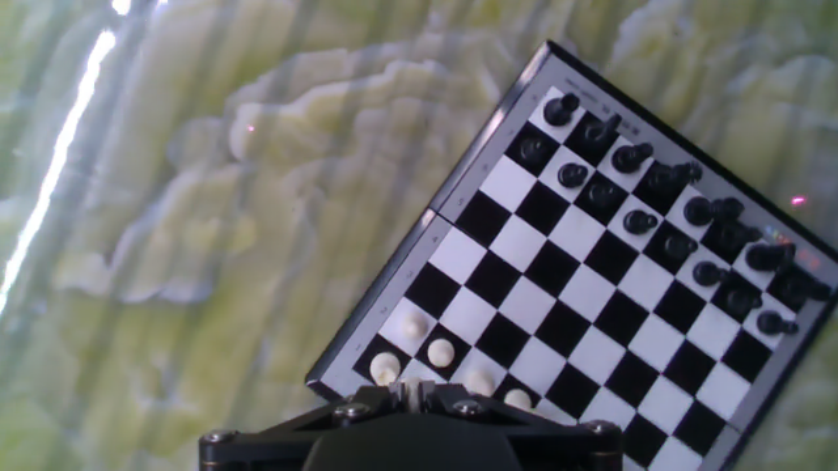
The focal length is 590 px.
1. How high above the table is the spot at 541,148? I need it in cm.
1.8
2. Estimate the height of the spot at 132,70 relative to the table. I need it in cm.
0.0
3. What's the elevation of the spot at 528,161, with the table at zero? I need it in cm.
1.6
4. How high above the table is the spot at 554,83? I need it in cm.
1.6
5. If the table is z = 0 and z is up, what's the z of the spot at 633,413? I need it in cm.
1.6
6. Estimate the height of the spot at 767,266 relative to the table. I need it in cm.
1.9
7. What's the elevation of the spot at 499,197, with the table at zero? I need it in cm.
1.6
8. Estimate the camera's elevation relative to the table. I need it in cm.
32.2
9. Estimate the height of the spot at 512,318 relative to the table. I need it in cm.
1.6
